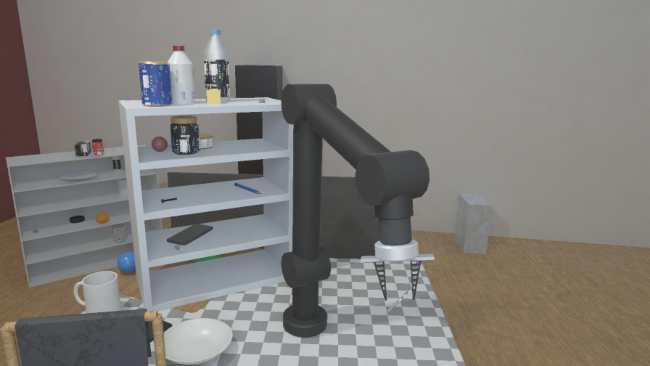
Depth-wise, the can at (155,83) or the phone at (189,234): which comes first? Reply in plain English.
From the camera's viewpoint, the closer of the can at (155,83) and the phone at (189,234) is the can.
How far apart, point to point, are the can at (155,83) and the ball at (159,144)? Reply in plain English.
As the crow flies, the can at (155,83) to the ball at (159,144) is 18cm.
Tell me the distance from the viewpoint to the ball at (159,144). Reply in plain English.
Along the camera's viewing axis, the ball at (159,144) is 122cm out.
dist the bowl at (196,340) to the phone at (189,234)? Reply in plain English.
From the bowl at (196,340) to the phone at (189,234) it is 35cm.
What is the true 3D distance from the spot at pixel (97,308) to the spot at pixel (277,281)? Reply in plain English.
The distance of the spot at pixel (97,308) from the spot at pixel (277,281) is about 51cm.
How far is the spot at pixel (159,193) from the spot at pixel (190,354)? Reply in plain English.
A string stretched from the spot at pixel (159,193) to the spot at pixel (190,354) would measure 49cm.
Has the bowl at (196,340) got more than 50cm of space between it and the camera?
Yes.
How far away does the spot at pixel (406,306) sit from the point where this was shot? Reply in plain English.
The spot at pixel (406,306) has a depth from the camera of 128cm.
